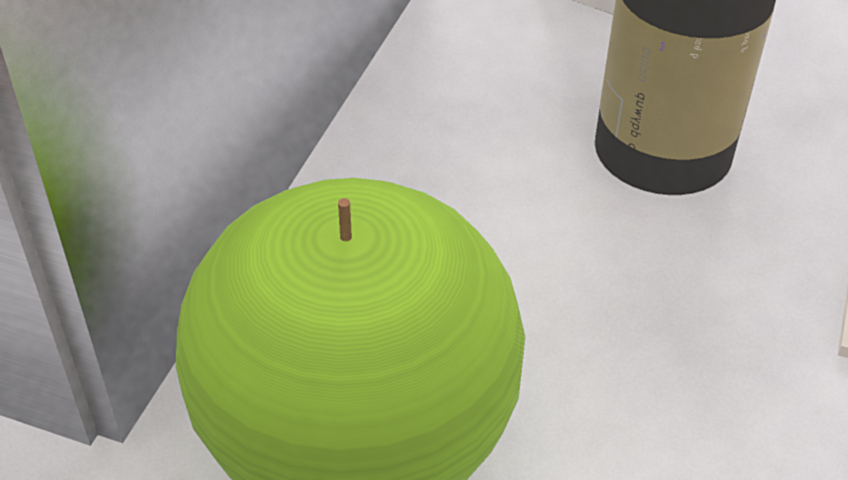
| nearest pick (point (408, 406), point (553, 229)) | point (408, 406) |
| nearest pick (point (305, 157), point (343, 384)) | point (343, 384) |
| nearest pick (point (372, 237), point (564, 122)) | point (372, 237) |
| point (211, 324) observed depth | 24.5 centimetres |
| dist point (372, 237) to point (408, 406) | 3.6 centimetres |
